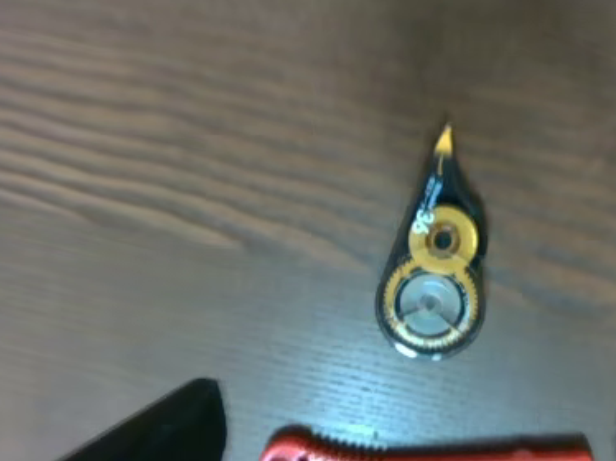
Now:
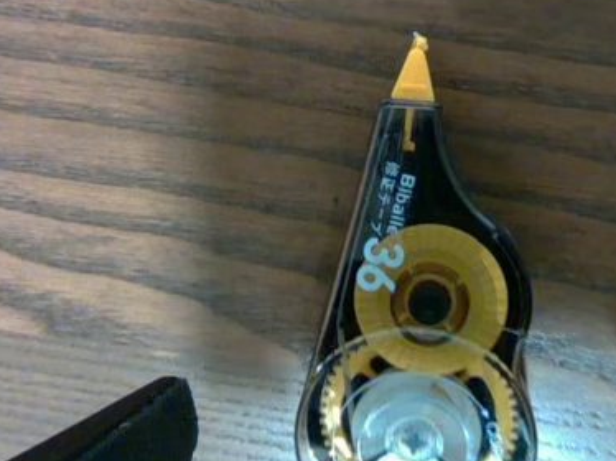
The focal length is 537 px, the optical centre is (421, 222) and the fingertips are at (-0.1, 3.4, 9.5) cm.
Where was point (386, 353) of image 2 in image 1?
[421, 263]
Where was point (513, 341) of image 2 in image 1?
[478, 260]
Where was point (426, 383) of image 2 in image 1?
[437, 278]
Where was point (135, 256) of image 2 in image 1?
[300, 215]
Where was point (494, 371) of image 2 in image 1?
[468, 274]
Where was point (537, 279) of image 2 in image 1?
[491, 235]
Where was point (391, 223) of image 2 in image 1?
[429, 203]
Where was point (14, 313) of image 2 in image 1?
[228, 238]
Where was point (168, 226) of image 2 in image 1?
[317, 201]
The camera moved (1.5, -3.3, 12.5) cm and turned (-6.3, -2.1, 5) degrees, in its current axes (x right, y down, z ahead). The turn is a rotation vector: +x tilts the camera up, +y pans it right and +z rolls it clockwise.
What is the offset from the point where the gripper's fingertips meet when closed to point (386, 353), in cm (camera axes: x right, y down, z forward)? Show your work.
In image 1: (421, 263)
Lens distortion: small
With the camera's turn undone = (421, 263) rotated by (6.3, 2.1, -5) degrees = (442, 203)
Disparity in y = 203 - 353 = -150 px
Pixels from centre = 203 - 222 = -19 px
Depth = (focal length · move down - pixels from centre · move ahead) / disparity = (537 · (-3.3) - (-19) · 12.5) / (-150) = (-1772.1 - (-237.5)) / (-150) = -1534.6 / (-150) = 10.2 cm
Right of the camera = (x - centre x) · depth / focal length = (386 - 421) · 10.2 / 537 = -0.7 cm
Down from the camera = (y - centre y) · depth / focal length = (353 - 222) · 10.2 / 537 = 2.5 cm
From the fingertips = (right, down, depth) - fingertips = (-0.7, 2.5, 10.2) - (-0.1, 3.4, 9.5) = (-0.6, -0.9, 0.7) cm
Between the fingers? maybe
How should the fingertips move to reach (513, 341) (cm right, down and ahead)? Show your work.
In image 1: (478, 260)
Lens distortion: small
With the camera's turn undone = (478, 260) rotated by (6.3, 2.1, -5) degrees = (498, 195)
Disparity in y = 195 - 341 = -146 px
Pixels from centre = 195 - 222 = -27 px
Depth = (focal length · move down - pixels from centre · move ahead) / disparity = (537 · (-3.3) - (-27) · 12.5) / (-146) = (-1772.1 - (-337.5)) / (-146) = -1434.6 / (-146) = 9.8 cm
Right of the camera = (x - centre x) · depth / focal length = (513 - 421) · 9.8 / 537 = 1.7 cm
Down from the camera = (y - centre y) · depth / focal length = (341 - 222) · 9.8 / 537 = 2.2 cm
From the fingertips = (right, down, depth) - fingertips = (1.7, 2.2, 9.8) - (-0.1, 3.4, 9.5) = (1.8, -1.2, 0.3) cm
Between the fingers? maybe
